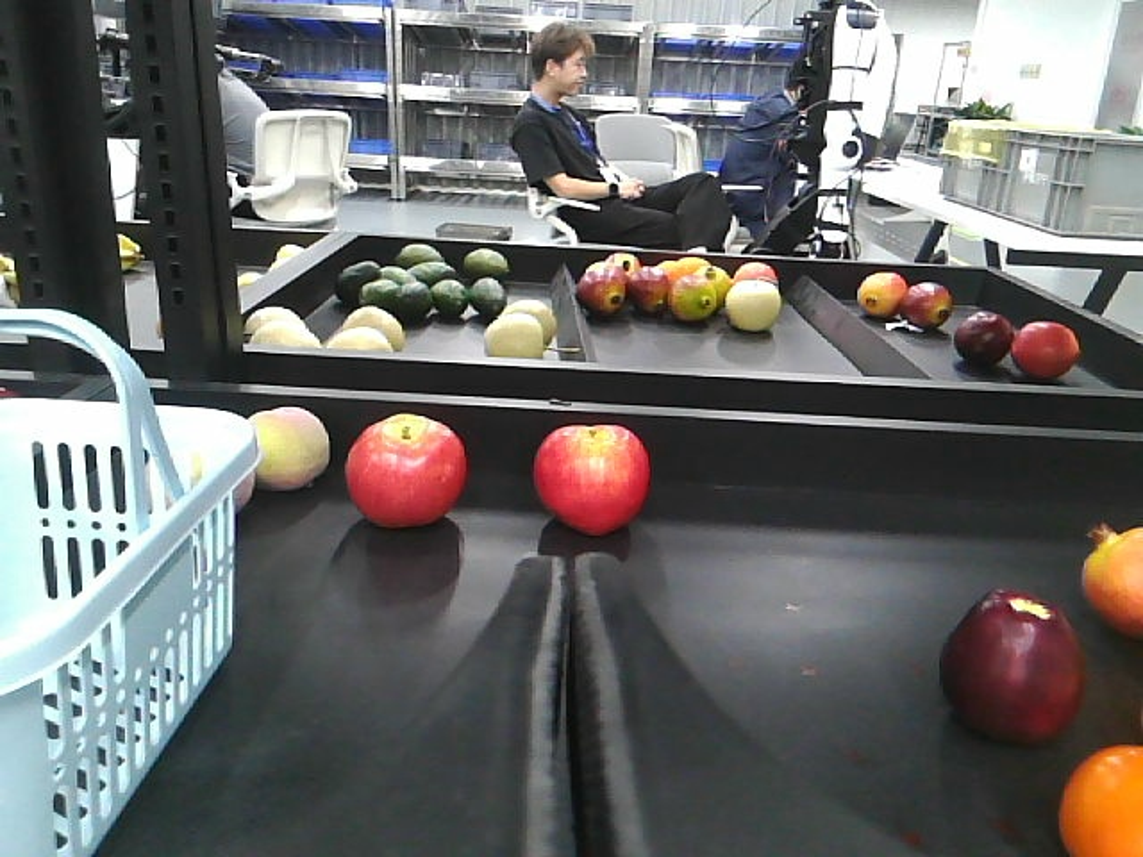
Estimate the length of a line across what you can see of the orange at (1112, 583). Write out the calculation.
Actual span: about 6.9 cm
Edges: (1112, 529), (1112, 625)
Span in pixels = 625 - 529 = 96 px
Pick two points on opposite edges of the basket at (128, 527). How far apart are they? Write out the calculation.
Actual span: about 21.8 cm
Edges: (128, 357), (128, 798)
Span in pixels = 798 - 357 = 441 px
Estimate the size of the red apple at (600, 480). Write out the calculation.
Actual span: about 9.5 cm
Edges: (534, 480), (649, 480)
Span in pixels = 649 - 534 = 115 px
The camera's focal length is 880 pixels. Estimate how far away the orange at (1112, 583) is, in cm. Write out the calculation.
Distance = focal length * actual span / span in pixels = 880 * 6.9 / 96 = 63.2 cm
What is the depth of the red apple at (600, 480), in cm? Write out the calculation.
Distance = focal length * actual span / span in pixels = 880 * 9.5 / 115 = 72.7 cm
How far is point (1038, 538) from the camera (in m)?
0.78
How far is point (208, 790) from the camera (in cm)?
46.4
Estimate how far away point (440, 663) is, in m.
0.57
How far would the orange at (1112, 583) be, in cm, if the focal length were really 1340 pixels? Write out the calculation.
Distance = focal length * actual span / span in pixels = 1340 * 6.9 / 96 = 96.3 cm
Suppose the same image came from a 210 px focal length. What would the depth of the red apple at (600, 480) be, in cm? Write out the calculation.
Distance = focal length * actual span / span in pixels = 210 * 9.5 / 115 = 17.3 cm
